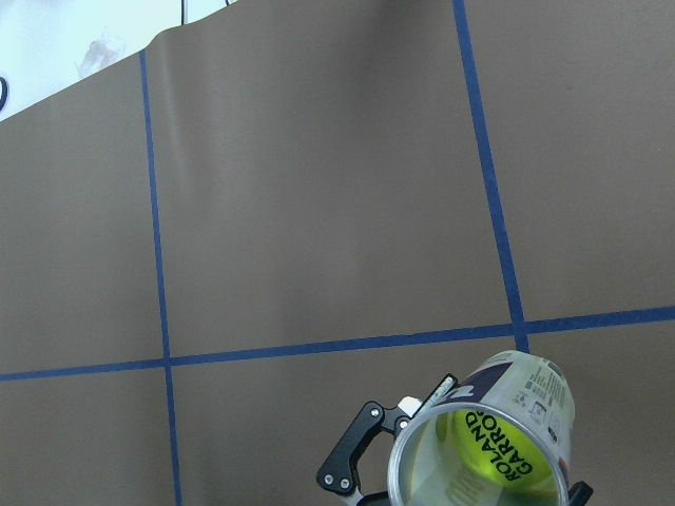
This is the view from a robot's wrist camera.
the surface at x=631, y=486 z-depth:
36.0 cm.
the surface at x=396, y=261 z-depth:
45.5 cm.
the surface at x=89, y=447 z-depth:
63.7 cm.
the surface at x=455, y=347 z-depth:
42.5 cm.
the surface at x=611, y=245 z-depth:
37.5 cm.
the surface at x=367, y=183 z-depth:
47.3 cm.
